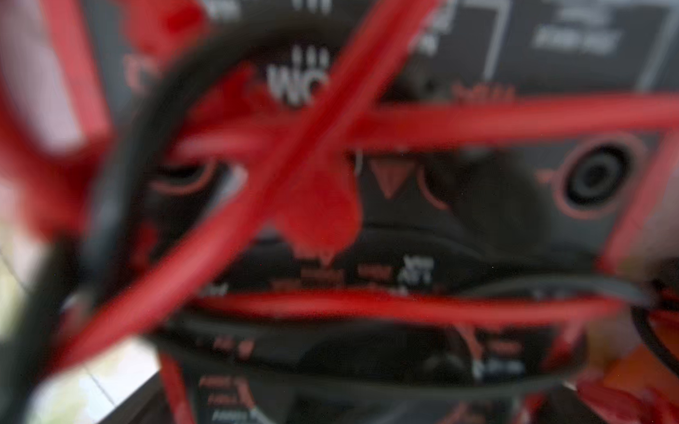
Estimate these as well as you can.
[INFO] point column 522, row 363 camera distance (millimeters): 62
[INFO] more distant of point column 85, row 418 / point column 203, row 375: point column 85, row 418
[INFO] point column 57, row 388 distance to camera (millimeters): 102
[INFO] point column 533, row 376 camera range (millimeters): 62
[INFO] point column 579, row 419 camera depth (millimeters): 61
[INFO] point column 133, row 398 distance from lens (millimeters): 71
